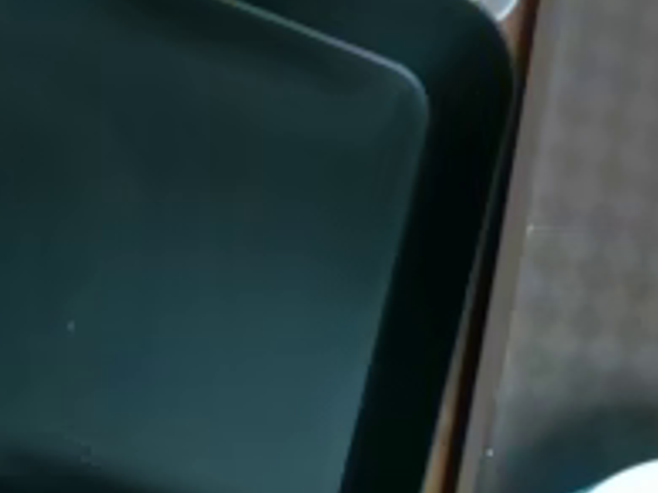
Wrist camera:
Pixel [210, 126] is at a depth of 13.4 in.
Measured from the camera, pixel [298, 82] is 13.9 in away.
From the viewpoint of this photo, pixel [389, 329] is 13.5 in away.
Pixel [143, 241] has a depth from the camera of 12.9 in.
Pixel [349, 18] lies at roughly 13.8 in from the camera.
distance from pixel [234, 484] to pixel [298, 82] is roughly 5.0 in
Looking through the camera, pixel [494, 75] is about 13.4 in away.
Pixel [234, 484] has a depth from the camera of 12.7 in.
